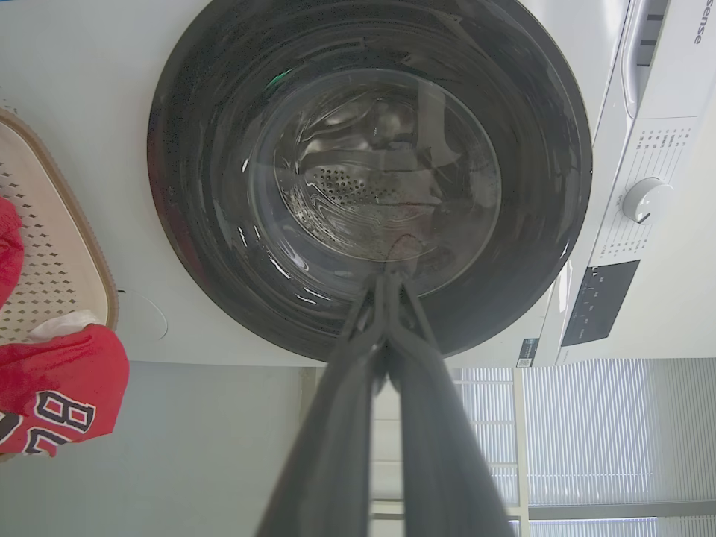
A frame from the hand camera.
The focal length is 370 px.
Compare the depth of the spot at pixel (696, 261) and the spot at pixel (637, 203). Which is farther?
the spot at pixel (696, 261)
If I'm looking through this camera, how far away is the white round dial at (647, 201)?
40.0 cm
What's the depth to the spot at pixel (245, 356)?
63.5 cm
